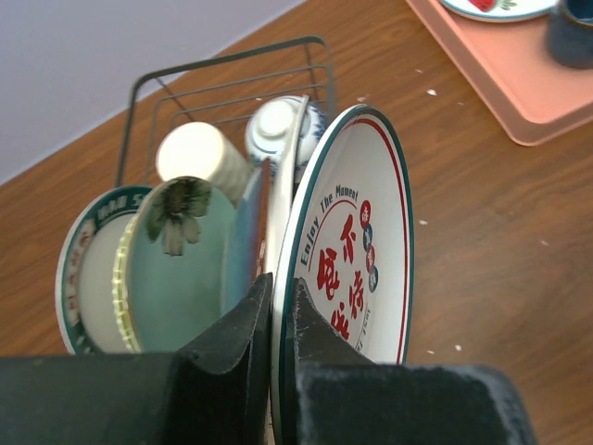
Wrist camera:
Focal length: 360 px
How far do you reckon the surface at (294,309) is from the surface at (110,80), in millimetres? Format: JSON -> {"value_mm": 593}
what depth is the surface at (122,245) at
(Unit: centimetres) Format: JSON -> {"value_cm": 28.1}
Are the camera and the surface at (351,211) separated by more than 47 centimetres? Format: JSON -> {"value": false}
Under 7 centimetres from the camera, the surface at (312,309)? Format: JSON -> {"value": false}
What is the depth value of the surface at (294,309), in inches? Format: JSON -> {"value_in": 4.2}
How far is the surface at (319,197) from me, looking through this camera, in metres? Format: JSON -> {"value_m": 0.161}
